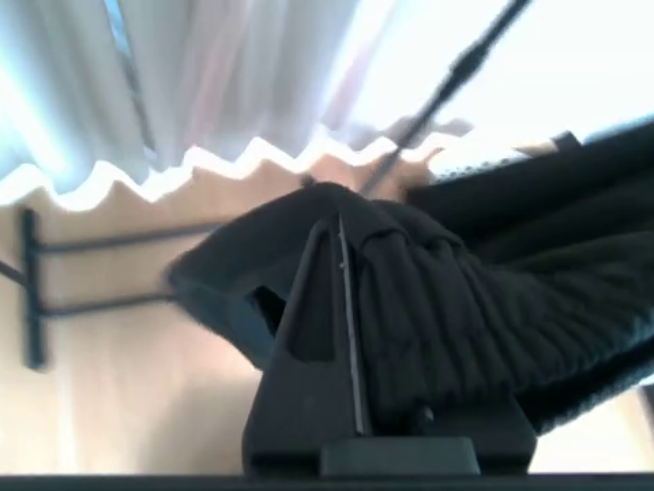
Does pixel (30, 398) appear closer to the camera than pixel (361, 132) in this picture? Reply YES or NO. YES
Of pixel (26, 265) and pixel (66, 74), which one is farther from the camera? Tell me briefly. pixel (26, 265)
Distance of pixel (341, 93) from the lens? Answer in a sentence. It's roughly 106.4 cm from the lens.
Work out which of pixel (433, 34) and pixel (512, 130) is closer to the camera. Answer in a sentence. Pixel (433, 34) is closer.
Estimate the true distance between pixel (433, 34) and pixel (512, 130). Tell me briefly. Estimated: 71.2 cm.
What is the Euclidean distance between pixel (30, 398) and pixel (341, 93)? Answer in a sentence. The distance is about 100.9 cm.
